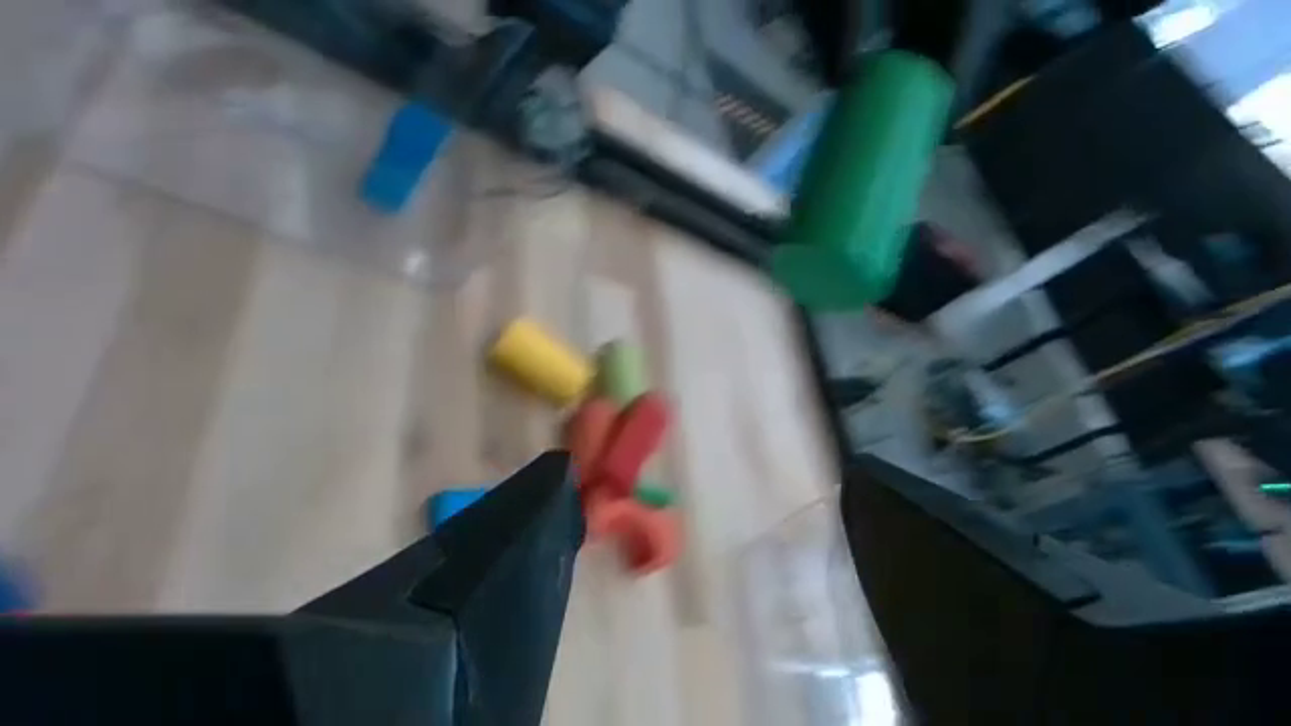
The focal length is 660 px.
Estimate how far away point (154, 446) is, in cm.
27.7
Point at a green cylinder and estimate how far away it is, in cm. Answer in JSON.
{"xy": [836, 261], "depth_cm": 14.7}
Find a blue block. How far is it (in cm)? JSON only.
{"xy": [418, 130], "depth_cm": 39.4}
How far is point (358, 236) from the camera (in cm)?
39.7
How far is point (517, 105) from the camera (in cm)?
51.0
